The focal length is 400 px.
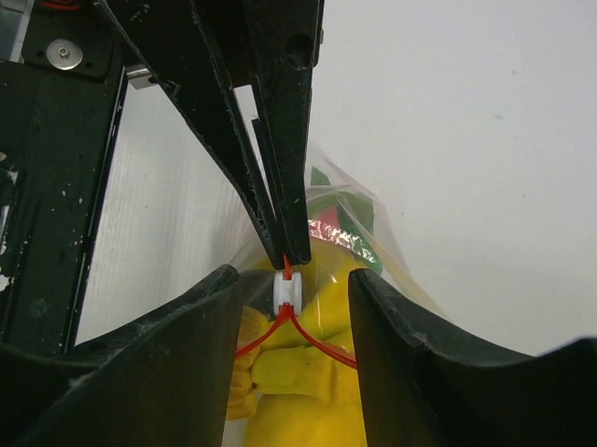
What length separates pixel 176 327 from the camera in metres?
0.085

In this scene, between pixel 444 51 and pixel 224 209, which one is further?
pixel 444 51

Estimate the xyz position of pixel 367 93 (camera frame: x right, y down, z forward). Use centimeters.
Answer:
(7.9, -14.9, 45.8)

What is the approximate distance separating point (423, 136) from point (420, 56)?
0.103m

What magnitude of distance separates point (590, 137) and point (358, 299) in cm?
59.5

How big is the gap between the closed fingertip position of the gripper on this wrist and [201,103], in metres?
0.068

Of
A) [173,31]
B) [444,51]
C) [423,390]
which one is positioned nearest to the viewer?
[423,390]

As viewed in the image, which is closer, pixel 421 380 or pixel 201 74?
pixel 421 380

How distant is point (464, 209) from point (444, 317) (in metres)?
0.129

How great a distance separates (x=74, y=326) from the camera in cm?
34.4

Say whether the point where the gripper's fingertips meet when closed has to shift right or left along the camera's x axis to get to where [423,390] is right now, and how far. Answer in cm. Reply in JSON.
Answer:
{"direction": "right", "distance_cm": 2.1}

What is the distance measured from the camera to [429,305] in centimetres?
44.1

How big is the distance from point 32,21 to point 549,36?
63.3 cm

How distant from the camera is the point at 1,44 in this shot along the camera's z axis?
14.08 inches

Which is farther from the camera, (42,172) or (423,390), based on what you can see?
(42,172)

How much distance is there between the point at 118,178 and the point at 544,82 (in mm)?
551

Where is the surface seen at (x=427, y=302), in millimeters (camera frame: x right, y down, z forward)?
(142, 86, 440)

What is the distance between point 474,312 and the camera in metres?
0.456

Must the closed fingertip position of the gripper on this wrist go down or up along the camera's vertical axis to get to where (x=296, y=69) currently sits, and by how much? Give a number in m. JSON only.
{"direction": "up", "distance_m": 0.060}

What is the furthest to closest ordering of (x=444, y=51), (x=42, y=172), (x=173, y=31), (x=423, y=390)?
(x=444, y=51) > (x=42, y=172) > (x=173, y=31) > (x=423, y=390)

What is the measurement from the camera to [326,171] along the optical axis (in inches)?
16.90

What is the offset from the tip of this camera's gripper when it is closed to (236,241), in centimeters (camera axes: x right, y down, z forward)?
(-5.9, 0.0, 24.3)

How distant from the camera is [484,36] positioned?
522 millimetres

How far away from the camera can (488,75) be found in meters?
0.514

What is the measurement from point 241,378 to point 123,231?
9.29 inches

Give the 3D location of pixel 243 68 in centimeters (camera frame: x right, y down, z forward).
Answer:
(-1.6, -4.6, 12.0)

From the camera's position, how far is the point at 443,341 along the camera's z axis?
7.6cm
